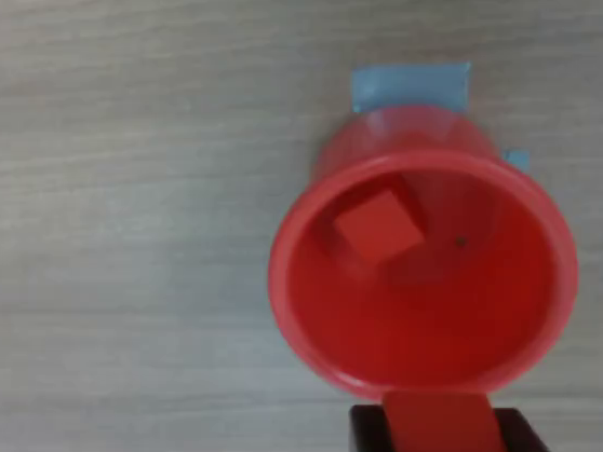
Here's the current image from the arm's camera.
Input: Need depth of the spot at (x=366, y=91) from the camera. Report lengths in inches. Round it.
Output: 10 inches.
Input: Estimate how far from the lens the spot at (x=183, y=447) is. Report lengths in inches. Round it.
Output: 14 inches.
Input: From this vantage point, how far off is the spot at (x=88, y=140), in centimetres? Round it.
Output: 27 centimetres.
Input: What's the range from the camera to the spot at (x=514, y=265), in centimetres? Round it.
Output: 23 centimetres.
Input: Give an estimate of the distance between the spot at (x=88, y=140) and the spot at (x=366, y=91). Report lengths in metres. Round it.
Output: 0.12 metres.
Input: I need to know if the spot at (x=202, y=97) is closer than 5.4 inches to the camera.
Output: No.
